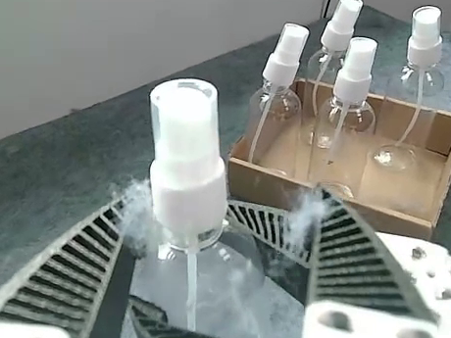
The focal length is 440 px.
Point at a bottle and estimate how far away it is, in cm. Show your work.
Pixel: (345, 118)
Endpoints: (319, 109), (375, 122)
Size in the image = √((375 - 319)² + (122 - 109)²) = 57 px
Real size ≈ 4.1 cm
Depth = focal length × real size / size in the image = 440 × 4.1 / 57 = 31.6 cm
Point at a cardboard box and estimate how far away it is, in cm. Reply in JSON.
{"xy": [422, 186], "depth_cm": 38.3}
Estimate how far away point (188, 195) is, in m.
0.113
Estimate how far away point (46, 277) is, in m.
0.087
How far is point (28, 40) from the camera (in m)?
0.460
